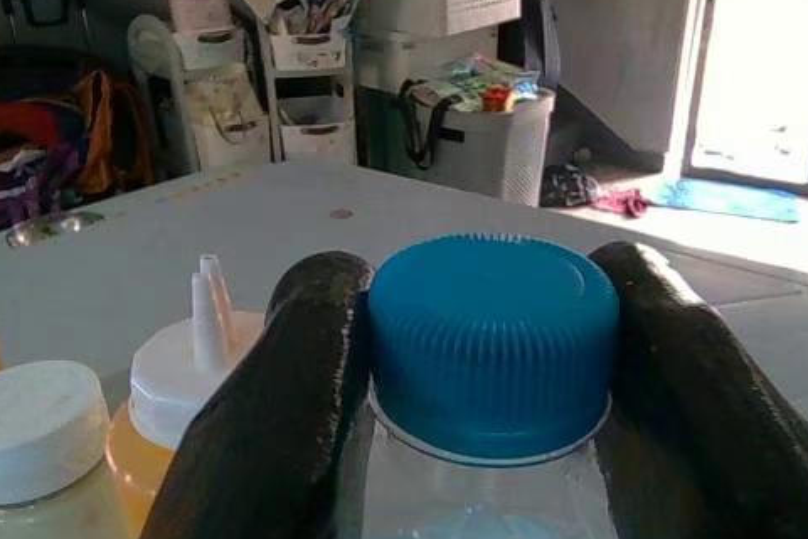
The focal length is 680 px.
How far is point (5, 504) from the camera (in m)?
0.171
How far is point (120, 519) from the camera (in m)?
0.185
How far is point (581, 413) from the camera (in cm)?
7.6
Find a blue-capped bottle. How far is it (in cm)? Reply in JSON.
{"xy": [455, 460], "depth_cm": 7.6}
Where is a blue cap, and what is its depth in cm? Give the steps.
Pixel: (494, 325)
Endpoints: (372, 347), (615, 347)
Apparent size = 615 - 372 = 243 px
Actual size ~ 2.8 cm
Distance = focal length * actual size / apparent size = 680 * 2.8 / 243 = 7.8 cm
